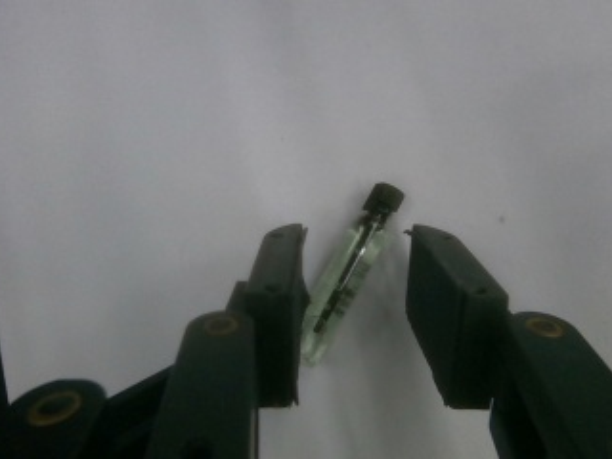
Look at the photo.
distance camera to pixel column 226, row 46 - 12.4 centimeters
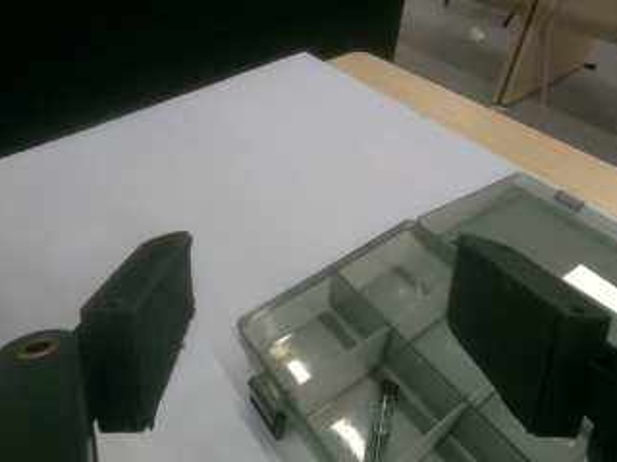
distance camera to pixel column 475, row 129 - 44.6 centimeters
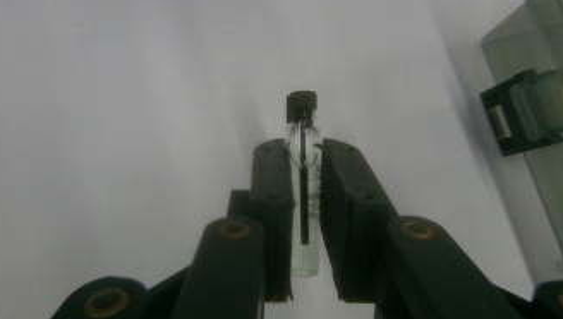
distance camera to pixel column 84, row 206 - 13.5 centimeters
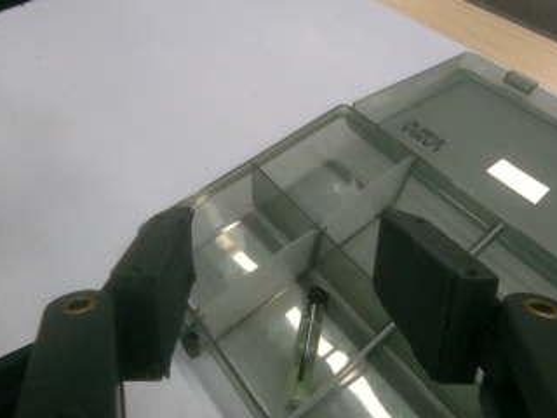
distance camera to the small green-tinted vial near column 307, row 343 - 17.7 centimeters
